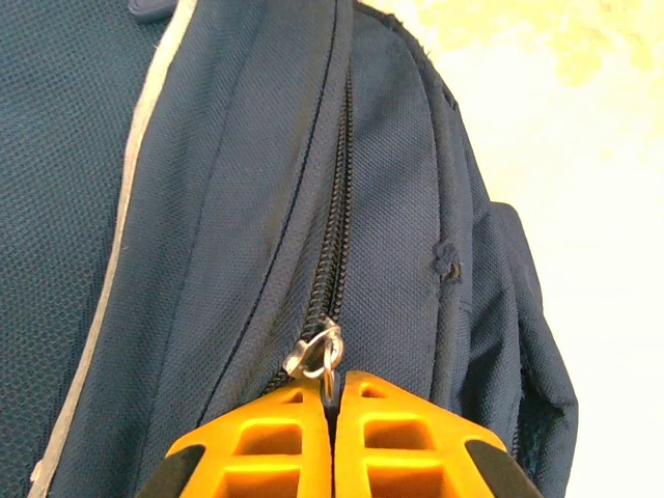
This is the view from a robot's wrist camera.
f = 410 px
Does pixel <657, 144> or pixel <533, 33> sit farther from the camera? Answer: pixel <533, 33>
Say the depth of pixel <600, 322>. (Unit: cm) Answer: about 20.5 cm
what depth is pixel <575, 480> at
(Unit: cm) Answer: about 17.9 cm
